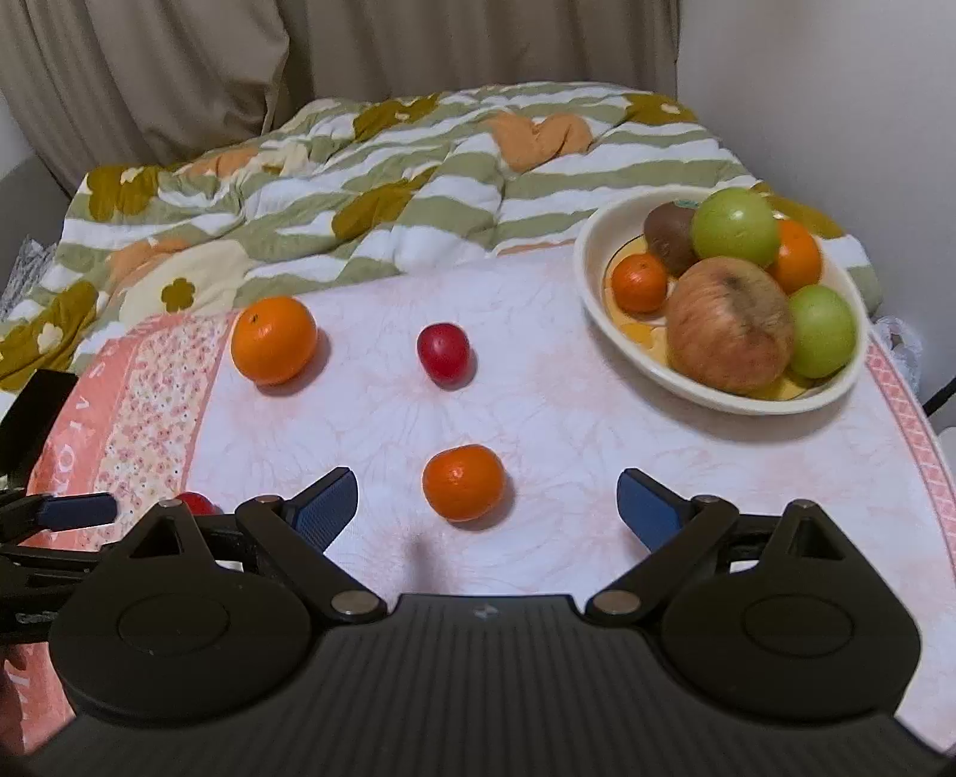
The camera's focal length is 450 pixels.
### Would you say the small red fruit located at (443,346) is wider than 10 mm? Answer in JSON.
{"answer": true}

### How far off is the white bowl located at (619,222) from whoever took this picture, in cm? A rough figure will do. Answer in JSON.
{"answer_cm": 29}

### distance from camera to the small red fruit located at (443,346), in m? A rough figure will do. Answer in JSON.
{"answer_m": 0.24}

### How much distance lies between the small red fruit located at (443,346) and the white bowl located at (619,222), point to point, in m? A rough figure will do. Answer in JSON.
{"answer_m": 0.16}

